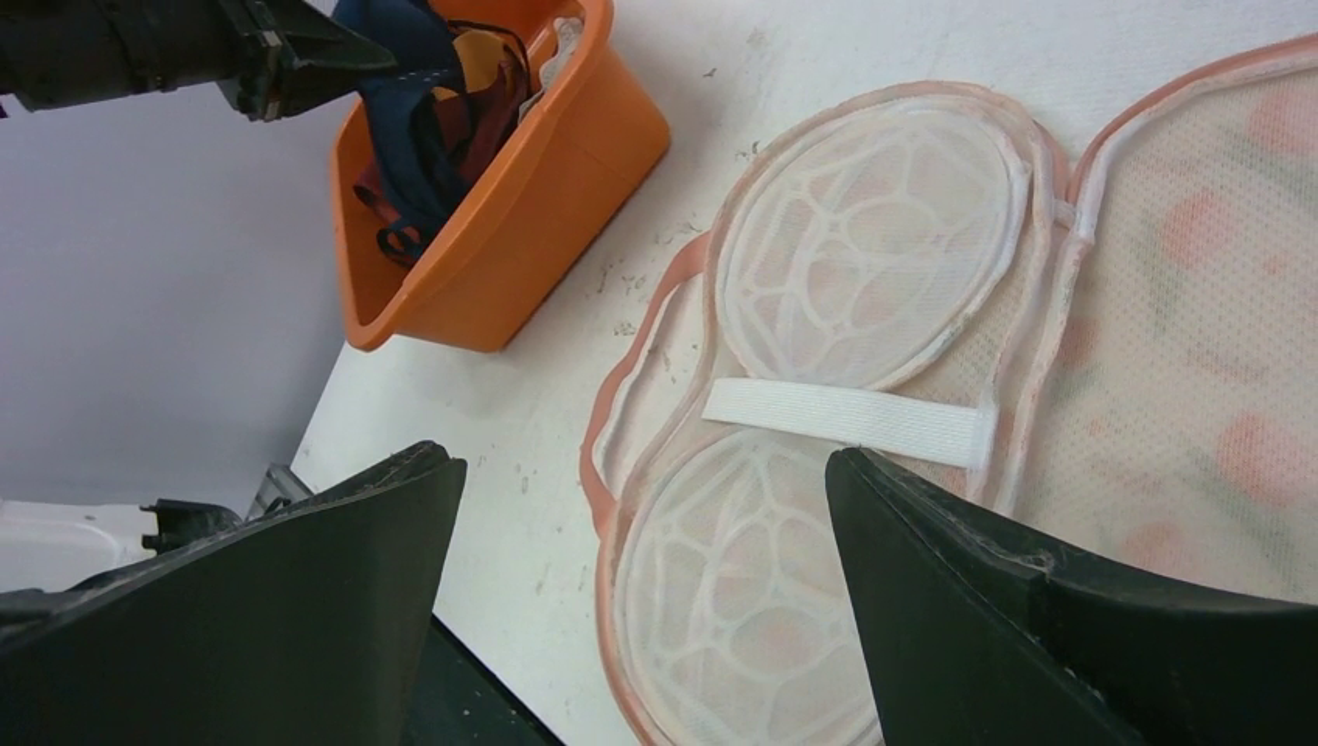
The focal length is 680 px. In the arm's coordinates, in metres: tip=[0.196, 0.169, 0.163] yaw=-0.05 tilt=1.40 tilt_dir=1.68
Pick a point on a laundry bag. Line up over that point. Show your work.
Laundry bag: pixel (1000, 314)
Spot straight below the gripper: (933, 563)
Gap right in the picture ≈ 0.049 m
Gap up in the picture ≈ 0.084 m
Picture right, in the arm's axes = (cos(yaw), sin(yaw)) = (cos(-0.05), sin(-0.05)) = (0.999, -0.050)
Picture up, in the arm's axes = (-sin(yaw), cos(yaw)) = (0.050, 0.999)
Move = gap right * picture right + gap up * picture up = 0.049 * (0.999, -0.050) + 0.084 * (0.050, 0.999) = (0.053, 0.081) m
Goal = tip + move = (0.196, 0.169) + (0.053, 0.081) = (0.249, 0.250) m
Length of the move = sqrt(0.053^2 + 0.081^2) = 0.097 m
Lined up before moving (within 0.02 m)? 0.097 >= 0.02, so no
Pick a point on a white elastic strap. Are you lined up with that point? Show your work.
White elastic strap: pixel (931, 431)
Spot straight below the gripper: (933, 563)
Gap right in the picture ≈ 0.016 m
Gap up in the picture ≈ 0.045 m
Picture right, in the arm's axes = (cos(yaw), sin(yaw)) = (cos(-0.05), sin(-0.05)) = (0.999, -0.050)
Picture up, in the arm's axes = (-sin(yaw), cos(yaw)) = (0.050, 0.999)
Move = gap right * picture right + gap up * picture up = 0.016 * (0.999, -0.050) + 0.045 * (0.050, 0.999) = (0.018, 0.044) m
Goal = tip + move = (0.196, 0.169) + (0.018, 0.044) = (0.214, 0.213) m
Length of the move = sqrt(0.018^2 + 0.044^2) = 0.048 m
Lined up (within 0.02 m)? 0.048 >= 0.02, so no
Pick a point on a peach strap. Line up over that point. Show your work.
Peach strap: pixel (689, 263)
Spot straight below the gripper: (933, 563)
Gap right in the picture ≈ -0.109 m
Gap up in the picture ≈ 0.188 m
Picture right, in the arm's axes = (cos(yaw), sin(yaw)) = (cos(-0.05), sin(-0.05)) = (0.999, -0.050)
Picture up, in the arm's axes = (-sin(yaw), cos(yaw)) = (0.050, 0.999)
Move = gap right * picture right + gap up * picture up = -0.109 * (0.999, -0.050) + 0.188 * (0.050, 0.999) = (-0.099, 0.193) m
Goal = tip + move = (0.196, 0.169) + (-0.099, 0.193) = (0.097, 0.362) m
Length of the move = sqrt((-0.099)^2 + 0.193^2) = 0.217 m
Lined up before moving (within 0.02 m)? 0.217 >= 0.02, so no
